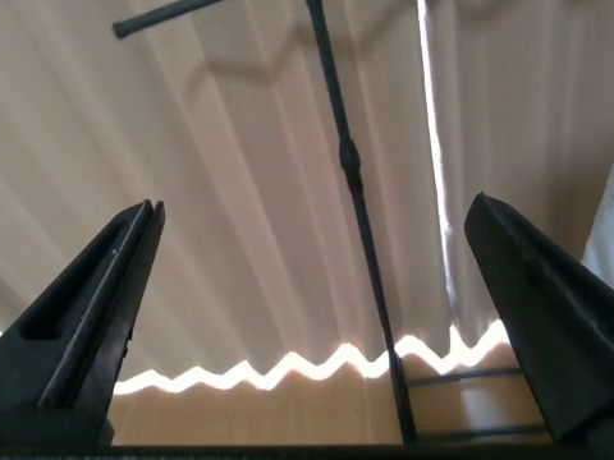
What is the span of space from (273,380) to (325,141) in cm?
94.8

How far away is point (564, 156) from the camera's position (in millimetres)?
929

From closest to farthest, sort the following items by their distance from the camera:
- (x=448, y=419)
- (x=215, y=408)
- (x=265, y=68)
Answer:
1. (x=265, y=68)
2. (x=448, y=419)
3. (x=215, y=408)

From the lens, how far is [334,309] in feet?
4.286

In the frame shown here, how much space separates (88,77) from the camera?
81.5cm

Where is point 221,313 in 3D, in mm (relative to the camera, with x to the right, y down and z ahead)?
(-273, 263, 1304)

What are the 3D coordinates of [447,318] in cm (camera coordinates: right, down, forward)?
(40.6, 26.1, 125.8)

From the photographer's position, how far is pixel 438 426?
1.204m

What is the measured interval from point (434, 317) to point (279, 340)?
499 mm

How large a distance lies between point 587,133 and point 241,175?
73.3cm

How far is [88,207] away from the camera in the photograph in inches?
40.74

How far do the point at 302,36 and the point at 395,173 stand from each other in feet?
1.248

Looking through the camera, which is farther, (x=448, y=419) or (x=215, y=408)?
(x=215, y=408)

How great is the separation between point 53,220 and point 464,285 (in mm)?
1112

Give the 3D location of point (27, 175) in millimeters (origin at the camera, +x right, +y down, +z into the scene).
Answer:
(-678, -132, 967)

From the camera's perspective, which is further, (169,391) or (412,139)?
(169,391)

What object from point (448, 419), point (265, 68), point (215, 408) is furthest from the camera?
point (215, 408)

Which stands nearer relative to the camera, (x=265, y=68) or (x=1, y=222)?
(x=265, y=68)

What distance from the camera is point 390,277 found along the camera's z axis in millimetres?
1220

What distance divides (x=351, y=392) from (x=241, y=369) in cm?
41.1

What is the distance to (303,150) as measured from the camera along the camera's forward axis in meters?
0.933

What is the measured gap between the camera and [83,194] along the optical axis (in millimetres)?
1008

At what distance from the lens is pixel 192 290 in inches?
48.60
